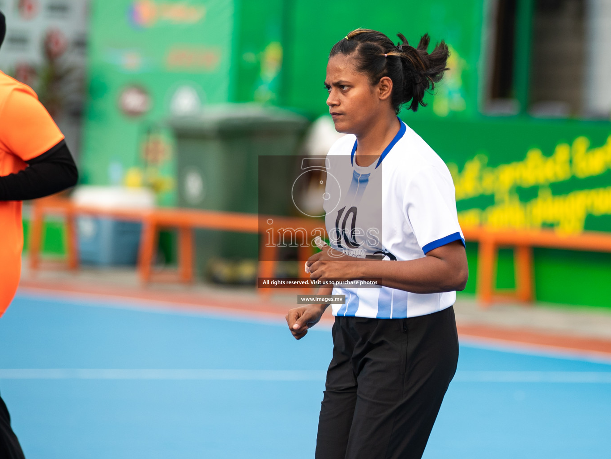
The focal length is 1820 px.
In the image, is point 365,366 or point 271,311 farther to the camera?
point 271,311

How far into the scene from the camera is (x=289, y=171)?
19736mm

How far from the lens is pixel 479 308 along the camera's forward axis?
62.0 ft

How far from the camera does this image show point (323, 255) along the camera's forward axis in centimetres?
513

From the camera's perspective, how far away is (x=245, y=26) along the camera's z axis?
76.0ft

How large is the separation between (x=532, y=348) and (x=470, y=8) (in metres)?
7.11

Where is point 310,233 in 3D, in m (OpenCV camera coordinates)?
(0.02, 0.01, 5.81)

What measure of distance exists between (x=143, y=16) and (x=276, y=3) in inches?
88.0

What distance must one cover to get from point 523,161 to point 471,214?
95 cm

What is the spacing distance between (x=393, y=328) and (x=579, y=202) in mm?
14171

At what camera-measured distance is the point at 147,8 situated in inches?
965

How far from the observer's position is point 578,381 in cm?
1327

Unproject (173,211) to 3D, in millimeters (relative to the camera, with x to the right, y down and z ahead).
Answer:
(-1472, -198, 20403)

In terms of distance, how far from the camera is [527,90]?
75.0 ft

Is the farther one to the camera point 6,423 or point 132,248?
point 132,248

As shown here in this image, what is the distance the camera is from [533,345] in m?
15.6

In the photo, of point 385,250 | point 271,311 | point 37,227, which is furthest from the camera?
point 37,227

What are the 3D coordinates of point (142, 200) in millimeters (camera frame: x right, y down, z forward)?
(-1973, -355, 22095)

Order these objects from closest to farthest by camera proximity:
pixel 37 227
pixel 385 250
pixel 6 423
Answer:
1. pixel 385 250
2. pixel 6 423
3. pixel 37 227

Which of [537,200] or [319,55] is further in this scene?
[319,55]

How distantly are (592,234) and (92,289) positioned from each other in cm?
534

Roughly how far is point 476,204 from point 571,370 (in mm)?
6429

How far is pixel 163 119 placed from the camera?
79.1 feet
